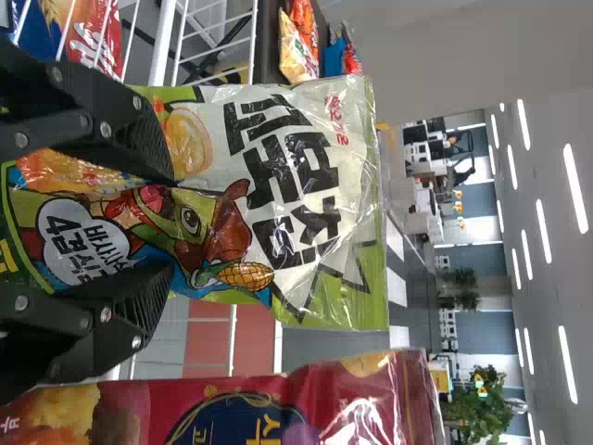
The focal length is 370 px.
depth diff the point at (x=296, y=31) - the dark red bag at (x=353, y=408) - 868 mm.
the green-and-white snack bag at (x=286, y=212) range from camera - 176 mm.
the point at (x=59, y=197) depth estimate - 172 mm.
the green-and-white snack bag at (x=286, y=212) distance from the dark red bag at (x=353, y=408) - 91 mm.
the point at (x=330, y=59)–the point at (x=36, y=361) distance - 1401 mm.
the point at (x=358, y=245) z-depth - 185 mm.
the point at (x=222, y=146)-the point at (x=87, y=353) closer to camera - The point at (x=87, y=353).
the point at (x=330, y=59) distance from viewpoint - 1339 mm.
